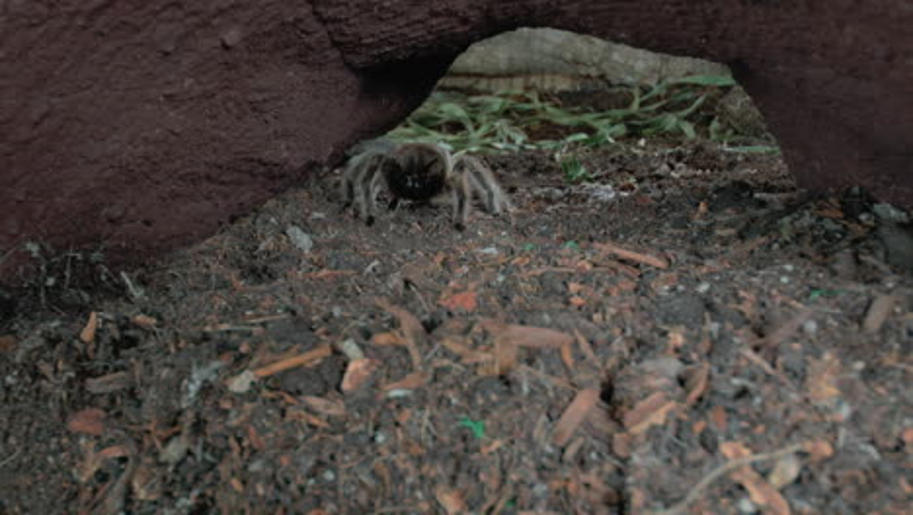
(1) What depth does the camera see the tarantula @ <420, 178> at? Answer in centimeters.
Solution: 77.9 cm.
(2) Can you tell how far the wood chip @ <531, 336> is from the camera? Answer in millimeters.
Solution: 580 mm.
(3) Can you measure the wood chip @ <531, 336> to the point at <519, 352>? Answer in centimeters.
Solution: 1.0 cm.
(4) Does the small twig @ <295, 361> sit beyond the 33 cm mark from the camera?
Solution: Yes.
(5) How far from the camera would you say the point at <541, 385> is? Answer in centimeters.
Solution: 56.2 cm.
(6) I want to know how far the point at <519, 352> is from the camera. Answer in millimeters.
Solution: 575 mm.
